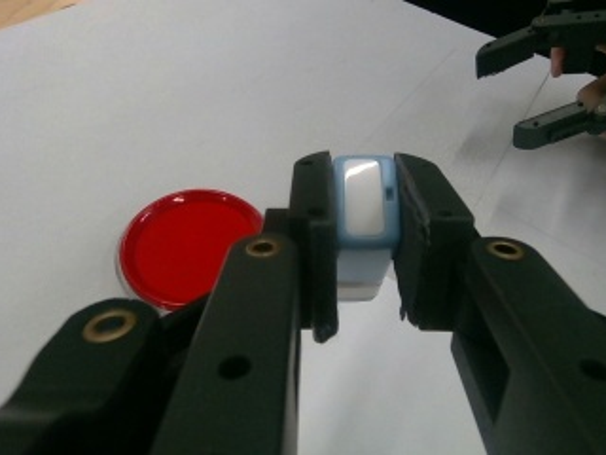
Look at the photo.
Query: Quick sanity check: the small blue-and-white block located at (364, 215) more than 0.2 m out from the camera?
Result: no
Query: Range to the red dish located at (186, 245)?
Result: 0.221 m
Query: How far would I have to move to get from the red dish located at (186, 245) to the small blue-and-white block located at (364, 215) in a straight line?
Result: 0.141 m
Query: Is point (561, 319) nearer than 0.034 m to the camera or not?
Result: no
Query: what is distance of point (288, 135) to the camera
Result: 0.300 m
